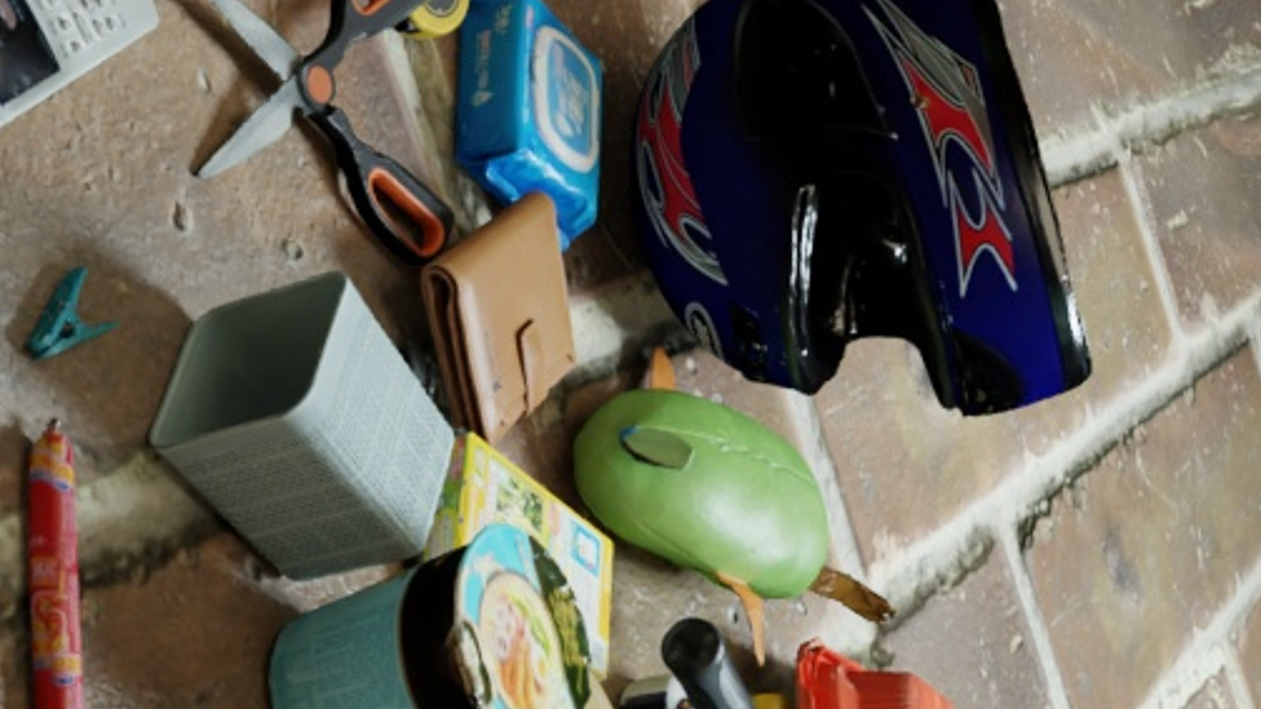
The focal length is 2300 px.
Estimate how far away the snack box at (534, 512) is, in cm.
121.7
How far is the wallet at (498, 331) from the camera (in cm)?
124.3
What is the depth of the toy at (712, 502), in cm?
136.3
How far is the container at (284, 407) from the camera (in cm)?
104.8
